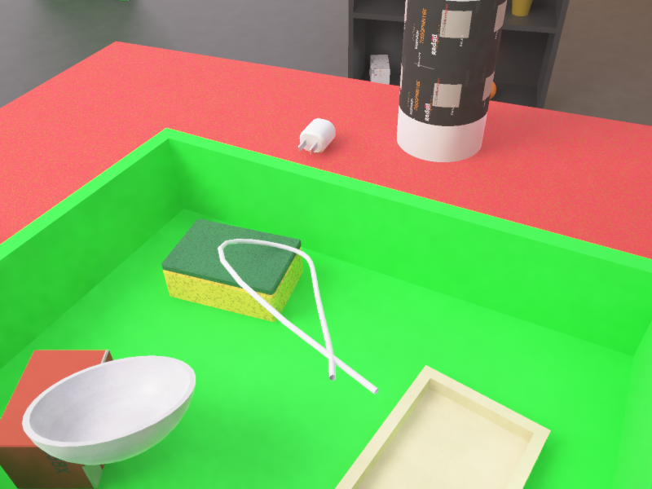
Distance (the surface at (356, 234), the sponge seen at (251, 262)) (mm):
83
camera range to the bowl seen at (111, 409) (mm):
318
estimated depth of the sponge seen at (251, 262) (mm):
419
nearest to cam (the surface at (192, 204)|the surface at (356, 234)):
surface at (356, 234)
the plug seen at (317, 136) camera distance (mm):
581
